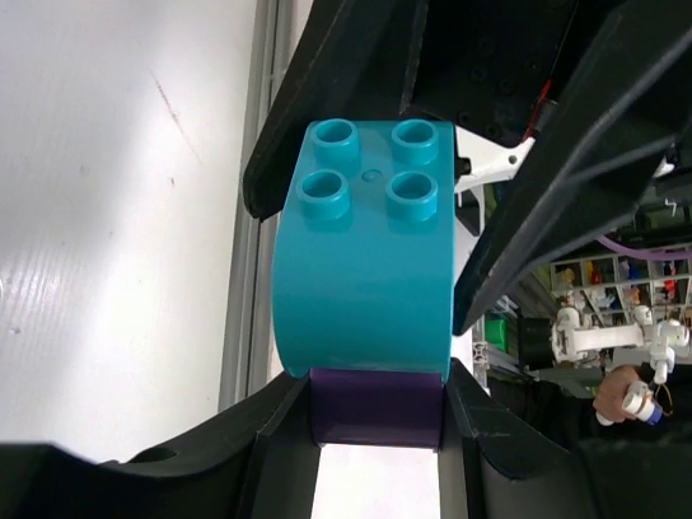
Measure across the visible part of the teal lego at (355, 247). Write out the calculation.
Actual size ≈ 3.2 cm
Edge pixels: (276, 245), (454, 250)
Size in the image = √((454 - 276)² + (250 - 245)²) = 178 px
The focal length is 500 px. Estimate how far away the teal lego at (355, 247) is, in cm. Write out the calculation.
Depth = focal length × actual size / size in the image = 500 × 3.2 / 178 = 9.0 cm
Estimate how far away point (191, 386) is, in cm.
34.0
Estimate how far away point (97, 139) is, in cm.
29.7
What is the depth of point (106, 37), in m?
0.309
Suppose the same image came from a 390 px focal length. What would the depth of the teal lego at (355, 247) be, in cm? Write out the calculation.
Depth = focal length × actual size / size in the image = 390 × 3.2 / 178 = 7.0 cm
